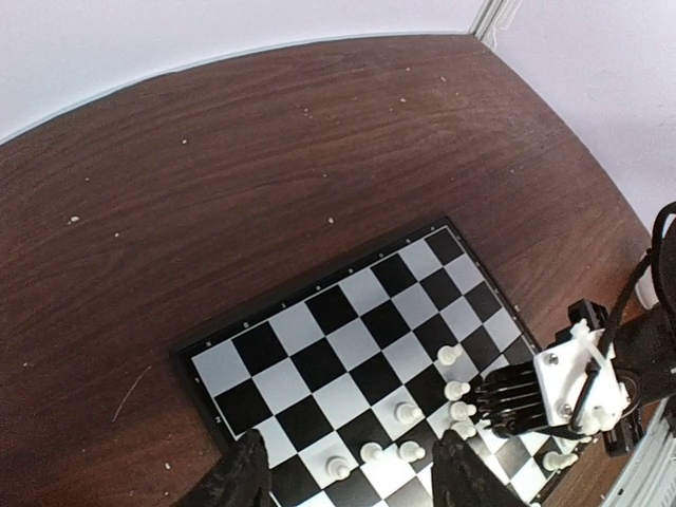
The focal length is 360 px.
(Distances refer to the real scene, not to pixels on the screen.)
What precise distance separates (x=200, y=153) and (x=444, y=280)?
0.268 metres

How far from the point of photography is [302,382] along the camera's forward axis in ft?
0.806

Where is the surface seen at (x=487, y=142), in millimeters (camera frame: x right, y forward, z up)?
(190, 440, 166)

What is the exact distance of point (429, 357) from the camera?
27.4 centimetres

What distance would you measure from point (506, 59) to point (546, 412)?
29.18 inches

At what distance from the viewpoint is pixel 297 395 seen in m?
0.241

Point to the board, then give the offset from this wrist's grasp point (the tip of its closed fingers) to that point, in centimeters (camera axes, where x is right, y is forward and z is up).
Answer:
(349,360), offset (0.0, 16.7, -1.9)

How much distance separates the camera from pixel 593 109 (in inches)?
19.91

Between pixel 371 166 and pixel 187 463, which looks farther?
pixel 371 166

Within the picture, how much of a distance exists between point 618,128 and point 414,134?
0.415 metres

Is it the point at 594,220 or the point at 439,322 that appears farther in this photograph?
the point at 594,220

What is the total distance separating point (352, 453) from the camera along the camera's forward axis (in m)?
0.230

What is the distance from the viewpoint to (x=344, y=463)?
22.3cm

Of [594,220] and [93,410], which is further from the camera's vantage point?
[594,220]

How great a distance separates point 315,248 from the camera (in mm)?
313

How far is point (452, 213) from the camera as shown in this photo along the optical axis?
36.7 cm

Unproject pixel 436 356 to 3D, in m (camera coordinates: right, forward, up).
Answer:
(0.072, 0.276, -0.075)

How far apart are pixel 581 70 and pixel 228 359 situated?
721mm
